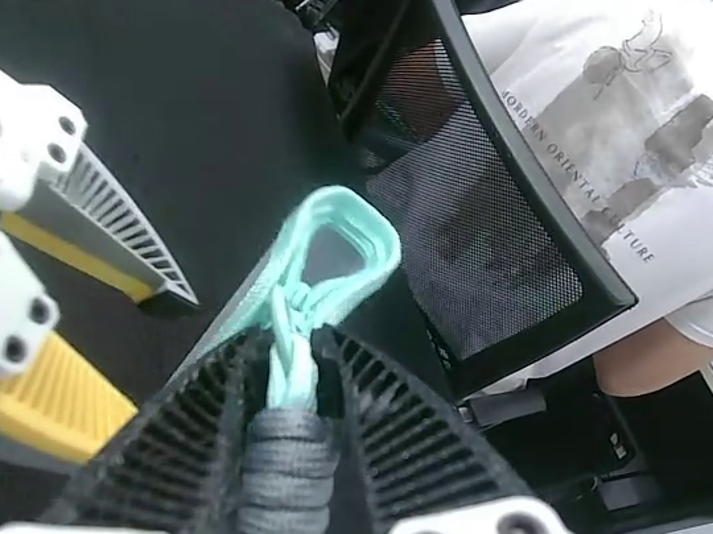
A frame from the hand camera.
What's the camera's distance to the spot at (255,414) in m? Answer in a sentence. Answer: The spot at (255,414) has a depth from the camera of 0.113 m.
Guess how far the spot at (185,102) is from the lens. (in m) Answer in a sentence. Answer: The distance from the camera to the spot at (185,102) is 0.542 m.
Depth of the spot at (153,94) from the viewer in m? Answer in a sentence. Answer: Measured from the camera, the spot at (153,94) is 0.516 m away.
